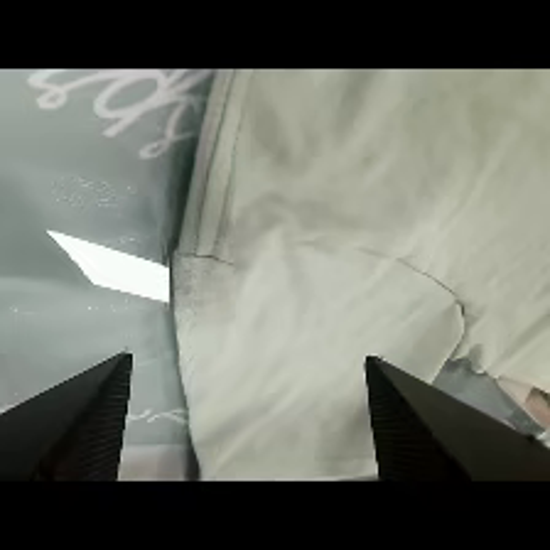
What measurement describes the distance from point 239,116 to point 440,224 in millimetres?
130

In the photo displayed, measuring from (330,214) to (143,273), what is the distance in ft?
0.237

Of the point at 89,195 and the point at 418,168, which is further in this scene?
the point at 418,168

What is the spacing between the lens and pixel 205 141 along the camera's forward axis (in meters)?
0.167

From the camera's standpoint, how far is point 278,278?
227 mm

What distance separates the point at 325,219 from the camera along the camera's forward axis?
21.8cm

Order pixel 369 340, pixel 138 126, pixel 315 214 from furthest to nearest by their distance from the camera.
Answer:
pixel 369 340 → pixel 315 214 → pixel 138 126

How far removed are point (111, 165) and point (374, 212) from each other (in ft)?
0.366

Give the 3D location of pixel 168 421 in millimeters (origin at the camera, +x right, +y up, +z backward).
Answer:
(-39, -60, -260)

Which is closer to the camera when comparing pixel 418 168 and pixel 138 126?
pixel 138 126

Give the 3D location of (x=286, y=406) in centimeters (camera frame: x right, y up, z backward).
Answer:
(1.5, -6.3, -30.6)

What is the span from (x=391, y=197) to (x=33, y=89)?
0.461 ft

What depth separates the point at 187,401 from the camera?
0.837 ft

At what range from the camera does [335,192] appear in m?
0.210

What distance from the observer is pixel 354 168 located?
207mm

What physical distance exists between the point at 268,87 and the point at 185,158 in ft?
0.101

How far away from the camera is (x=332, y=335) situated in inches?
10.99

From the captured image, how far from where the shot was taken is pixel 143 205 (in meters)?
0.172

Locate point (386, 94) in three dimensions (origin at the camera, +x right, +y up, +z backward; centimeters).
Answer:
(4.2, 6.1, -19.0)

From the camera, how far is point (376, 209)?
0.754ft

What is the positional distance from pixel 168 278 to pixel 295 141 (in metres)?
0.062

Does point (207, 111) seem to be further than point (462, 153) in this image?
No

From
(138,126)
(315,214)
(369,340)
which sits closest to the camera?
(138,126)
